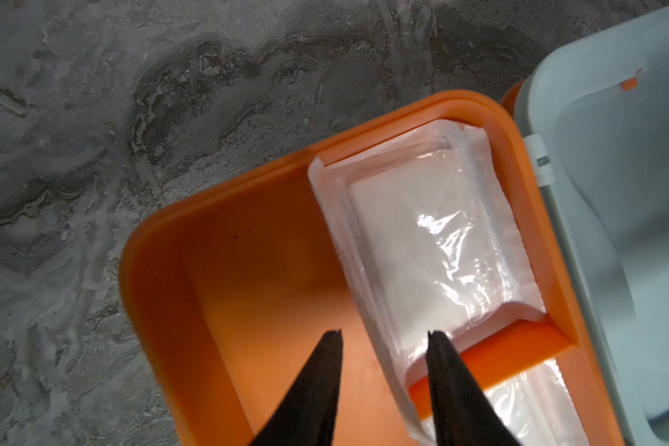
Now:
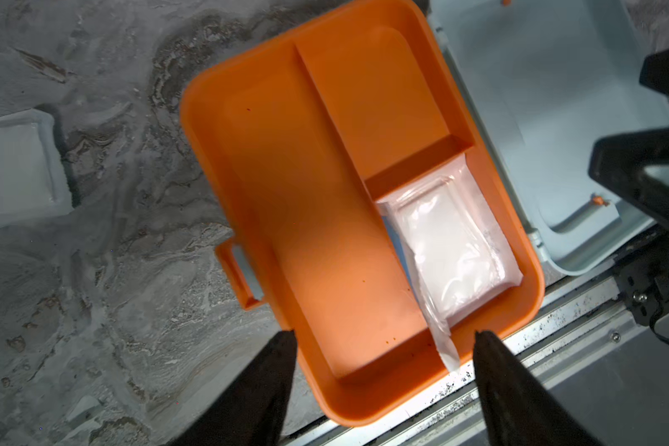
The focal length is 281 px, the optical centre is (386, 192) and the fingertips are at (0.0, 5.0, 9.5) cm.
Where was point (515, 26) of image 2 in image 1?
[637, 121]
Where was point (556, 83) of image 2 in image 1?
out of view
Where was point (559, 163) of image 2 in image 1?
out of view
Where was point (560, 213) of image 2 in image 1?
[666, 402]
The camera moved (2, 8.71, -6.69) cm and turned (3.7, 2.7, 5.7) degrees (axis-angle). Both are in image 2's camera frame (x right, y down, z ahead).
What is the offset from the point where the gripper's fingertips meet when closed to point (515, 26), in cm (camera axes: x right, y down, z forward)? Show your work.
In image 1: (637, 121)
Lens distortion: small, but non-square pixels can throw off triangulation
Estimated depth ≈ 22.4 cm
Right of the camera ≈ 10.3 cm
Down from the camera ≈ -12.3 cm
From the fingertips = (right, down, depth) - fingertips = (10.3, -12.3, 22.4) - (0.0, 5.0, 9.5) = (10.3, -17.3, 12.9) cm
Between the fingers? no
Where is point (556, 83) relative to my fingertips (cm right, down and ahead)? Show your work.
In image 1: out of view, so can't triangulate
Estimated depth ≈ 22.8 cm
Right of the camera ≈ 13.8 cm
Down from the camera ≈ -8.2 cm
From the fingertips = (right, down, depth) - fingertips = (13.8, -8.2, 22.8) - (0.0, 5.0, 9.5) = (13.8, -13.2, 13.3) cm
Between the fingers? no
